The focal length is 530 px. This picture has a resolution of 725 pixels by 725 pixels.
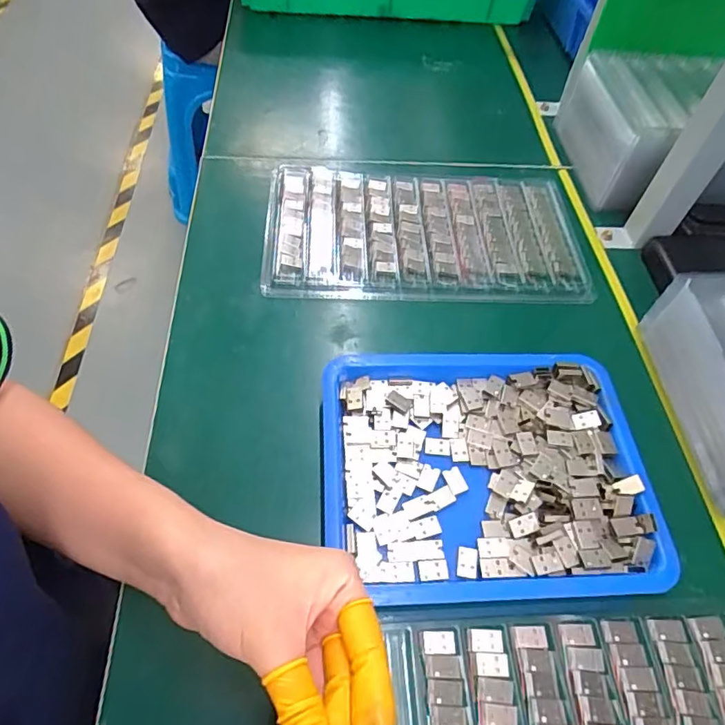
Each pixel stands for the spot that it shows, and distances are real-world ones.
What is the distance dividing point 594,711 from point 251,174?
21.06 inches

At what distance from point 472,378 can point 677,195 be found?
26.3 cm

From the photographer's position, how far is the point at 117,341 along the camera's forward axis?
145.0cm

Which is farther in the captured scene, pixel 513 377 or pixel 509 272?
pixel 509 272

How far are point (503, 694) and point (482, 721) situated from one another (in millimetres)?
18

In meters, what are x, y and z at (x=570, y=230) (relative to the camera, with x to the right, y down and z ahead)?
(0.206, -0.130, 0.521)

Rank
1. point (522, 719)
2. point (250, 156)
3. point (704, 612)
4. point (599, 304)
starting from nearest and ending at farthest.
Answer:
point (522, 719) < point (704, 612) < point (599, 304) < point (250, 156)

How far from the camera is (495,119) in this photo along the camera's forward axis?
25.75 inches

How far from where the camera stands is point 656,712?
0.962ft

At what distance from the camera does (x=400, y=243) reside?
1.630 ft

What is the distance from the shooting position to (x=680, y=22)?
77.6cm

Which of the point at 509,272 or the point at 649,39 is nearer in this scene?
the point at 509,272

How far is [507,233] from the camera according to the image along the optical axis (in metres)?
0.514

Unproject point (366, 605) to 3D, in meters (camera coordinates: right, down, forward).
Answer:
(0.002, 0.113, 0.245)

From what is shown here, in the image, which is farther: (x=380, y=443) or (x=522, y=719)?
(x=380, y=443)

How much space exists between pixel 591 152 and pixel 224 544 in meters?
0.565

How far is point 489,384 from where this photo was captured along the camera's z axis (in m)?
0.400

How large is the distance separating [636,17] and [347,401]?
751 mm

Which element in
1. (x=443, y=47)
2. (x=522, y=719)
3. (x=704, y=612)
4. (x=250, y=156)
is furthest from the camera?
(x=443, y=47)

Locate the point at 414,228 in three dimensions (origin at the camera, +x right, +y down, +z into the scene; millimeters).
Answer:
(50, -129, 506)

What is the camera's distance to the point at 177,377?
404 mm

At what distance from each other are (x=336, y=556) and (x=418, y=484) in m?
0.113

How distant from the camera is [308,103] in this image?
0.669 metres
